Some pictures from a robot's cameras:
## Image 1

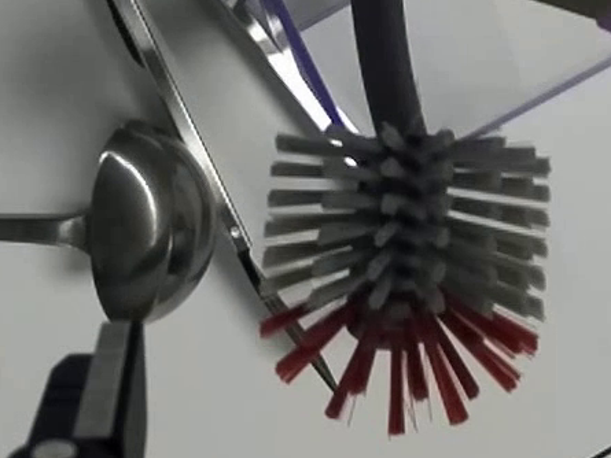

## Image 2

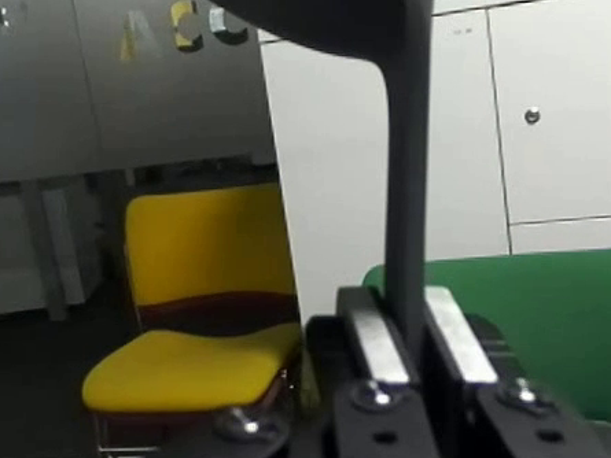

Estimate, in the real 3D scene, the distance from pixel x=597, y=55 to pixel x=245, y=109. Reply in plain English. Estimated: 0.943 m.
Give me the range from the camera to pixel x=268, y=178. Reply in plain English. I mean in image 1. Approximately 0.442 m.
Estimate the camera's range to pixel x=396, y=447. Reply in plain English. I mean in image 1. Looks like 0.525 m.
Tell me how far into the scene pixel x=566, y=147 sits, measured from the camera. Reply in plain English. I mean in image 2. Pixel x=566, y=147 sits about 1.609 m away.
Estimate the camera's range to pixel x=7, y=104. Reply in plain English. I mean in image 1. It's about 0.401 m away.
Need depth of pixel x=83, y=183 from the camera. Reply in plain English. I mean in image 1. 0.423 m from the camera.
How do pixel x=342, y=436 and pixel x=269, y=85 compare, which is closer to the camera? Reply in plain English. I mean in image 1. Looks like pixel x=269, y=85.
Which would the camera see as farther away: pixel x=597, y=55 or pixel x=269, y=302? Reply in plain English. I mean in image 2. Pixel x=269, y=302 is further.
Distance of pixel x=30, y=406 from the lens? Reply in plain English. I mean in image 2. About 3.204 m from the camera.
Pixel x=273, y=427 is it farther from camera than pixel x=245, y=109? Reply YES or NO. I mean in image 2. NO
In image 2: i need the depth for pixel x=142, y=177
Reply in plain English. It's about 2.497 m away.
